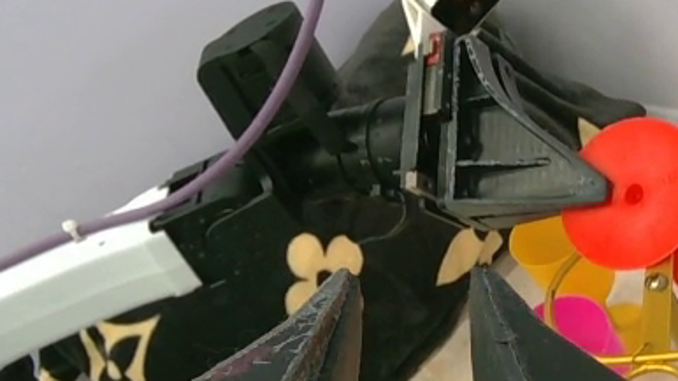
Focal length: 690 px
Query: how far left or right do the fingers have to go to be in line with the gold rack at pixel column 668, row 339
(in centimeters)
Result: Close to 9.9 centimetres to the right.
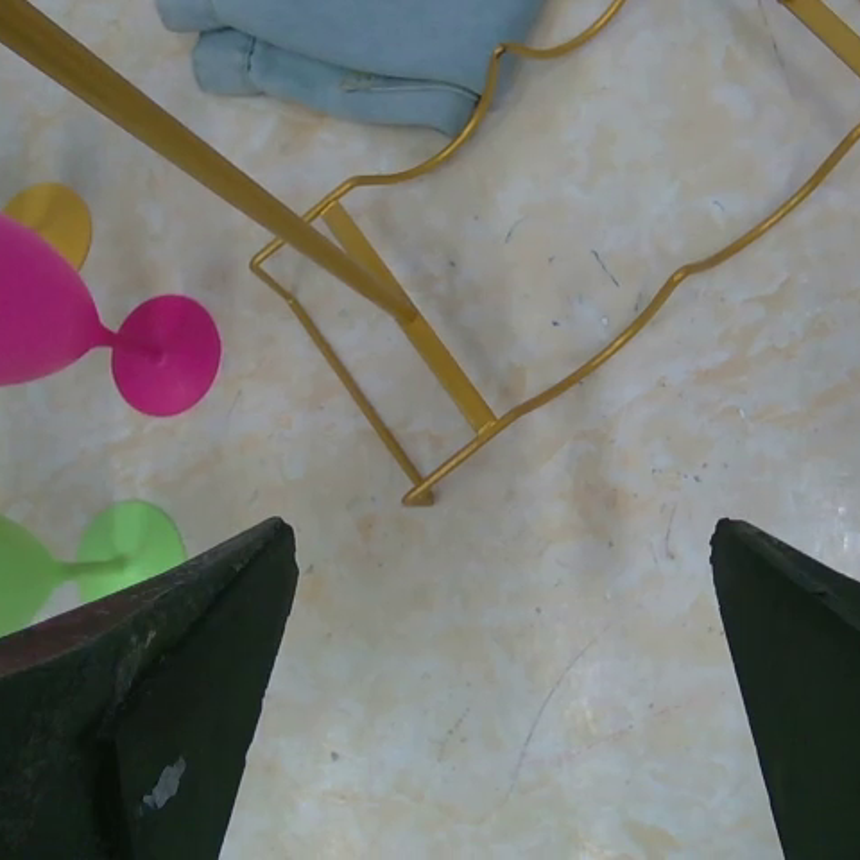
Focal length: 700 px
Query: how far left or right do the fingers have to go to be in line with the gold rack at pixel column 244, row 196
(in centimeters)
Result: Close to 8.1 centimetres to the left.
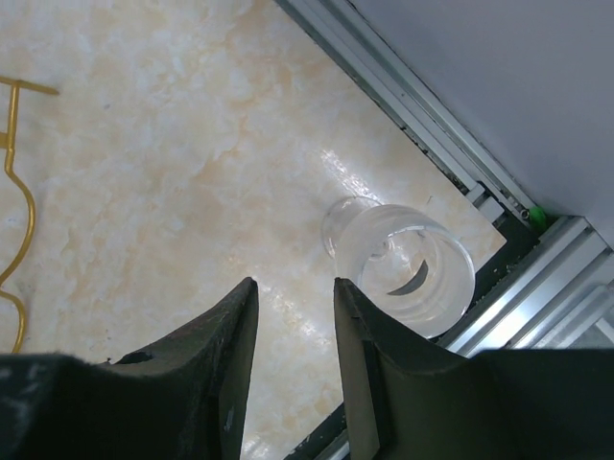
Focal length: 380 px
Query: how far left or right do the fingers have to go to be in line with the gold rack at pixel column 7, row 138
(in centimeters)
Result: Close to 25.5 centimetres to the left.
